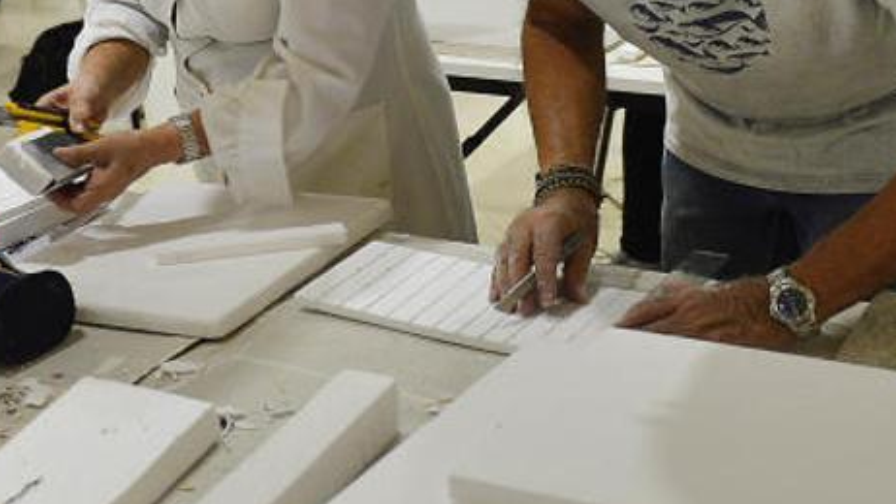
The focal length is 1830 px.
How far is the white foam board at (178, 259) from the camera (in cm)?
185.9
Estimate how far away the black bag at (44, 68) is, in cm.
348.0
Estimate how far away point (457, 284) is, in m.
1.721
